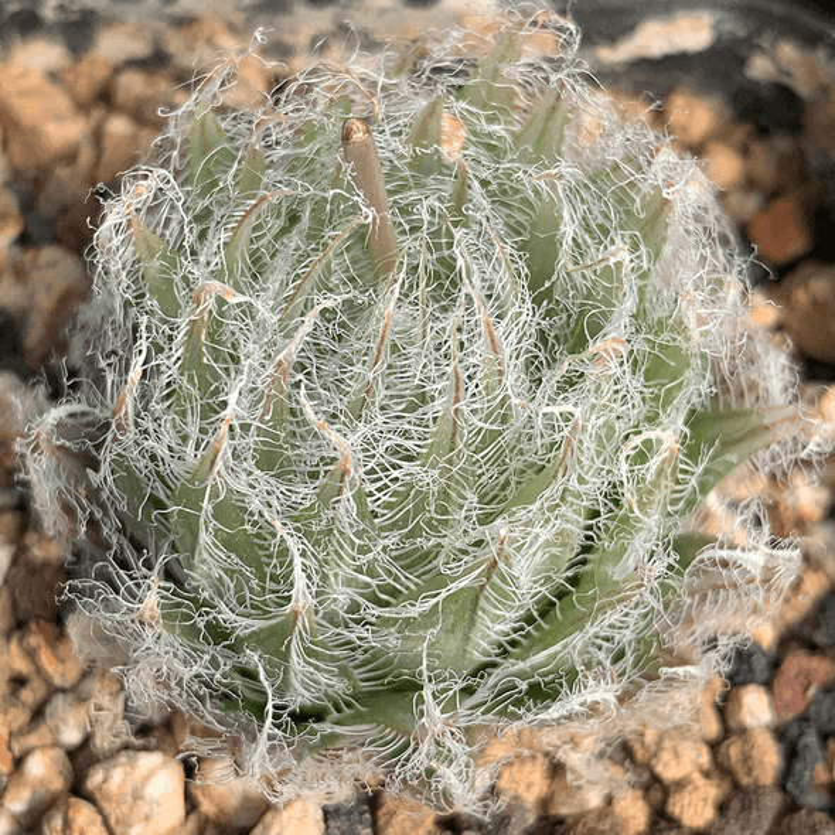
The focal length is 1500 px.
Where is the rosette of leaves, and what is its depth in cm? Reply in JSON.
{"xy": [402, 411], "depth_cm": 8.8}
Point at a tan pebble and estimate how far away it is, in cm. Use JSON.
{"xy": [783, 229], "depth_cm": 12.2}
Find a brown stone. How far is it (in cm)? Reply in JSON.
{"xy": [51, 299], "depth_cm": 11.4}
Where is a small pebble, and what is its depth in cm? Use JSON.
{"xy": [752, 757], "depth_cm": 10.4}
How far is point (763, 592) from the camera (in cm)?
9.9
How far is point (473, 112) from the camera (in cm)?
10.0
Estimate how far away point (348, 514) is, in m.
0.083
